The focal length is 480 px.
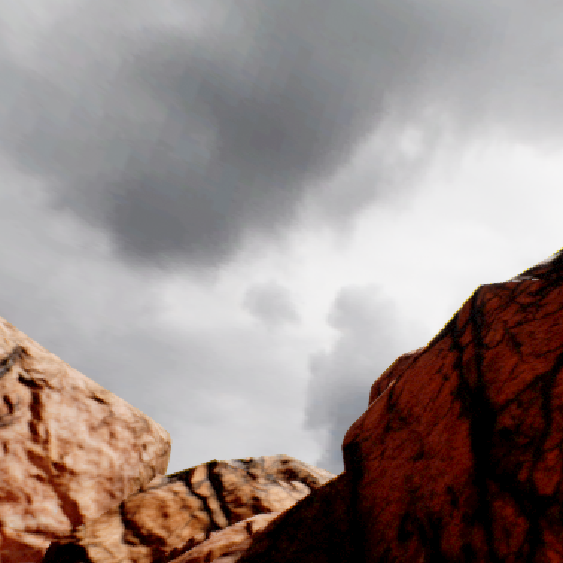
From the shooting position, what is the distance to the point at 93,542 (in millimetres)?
30187

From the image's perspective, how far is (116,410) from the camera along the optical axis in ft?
129

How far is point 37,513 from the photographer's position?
1210 inches

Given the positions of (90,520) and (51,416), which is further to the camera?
(51,416)

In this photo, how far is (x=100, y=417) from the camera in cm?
3763

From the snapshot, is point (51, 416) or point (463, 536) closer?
point (463, 536)

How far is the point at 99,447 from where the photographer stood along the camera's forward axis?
36.0 meters

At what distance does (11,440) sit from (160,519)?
39.1 feet

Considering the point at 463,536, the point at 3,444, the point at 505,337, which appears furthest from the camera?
the point at 3,444

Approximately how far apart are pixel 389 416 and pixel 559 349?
17.1 ft

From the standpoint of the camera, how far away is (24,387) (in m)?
34.7

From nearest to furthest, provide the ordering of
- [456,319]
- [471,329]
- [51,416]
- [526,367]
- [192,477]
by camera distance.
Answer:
[526,367]
[471,329]
[456,319]
[51,416]
[192,477]

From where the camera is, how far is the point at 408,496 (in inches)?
398

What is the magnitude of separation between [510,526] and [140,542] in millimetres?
30495

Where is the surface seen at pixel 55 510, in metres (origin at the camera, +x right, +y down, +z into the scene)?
(-15.91, 16.12, 31.48)

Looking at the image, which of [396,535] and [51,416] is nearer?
[396,535]

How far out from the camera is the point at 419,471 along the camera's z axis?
33.9 ft

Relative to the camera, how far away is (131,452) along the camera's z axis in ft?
124

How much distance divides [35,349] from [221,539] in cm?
3020

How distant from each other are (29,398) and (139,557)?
14.3 metres

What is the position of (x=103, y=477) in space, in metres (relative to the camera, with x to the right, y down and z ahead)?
(-13.76, 15.17, 34.88)

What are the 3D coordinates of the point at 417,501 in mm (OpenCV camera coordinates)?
(2939, 4772, 9765)

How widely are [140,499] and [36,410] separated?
10321 millimetres
